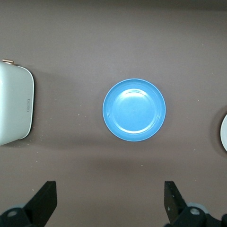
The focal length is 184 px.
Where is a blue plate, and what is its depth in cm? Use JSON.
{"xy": [134, 109], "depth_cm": 59.4}
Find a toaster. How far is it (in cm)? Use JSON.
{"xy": [12, 106], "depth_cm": 47.4}
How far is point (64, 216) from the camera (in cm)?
63.3
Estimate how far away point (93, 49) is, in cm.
58.5
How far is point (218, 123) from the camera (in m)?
0.609
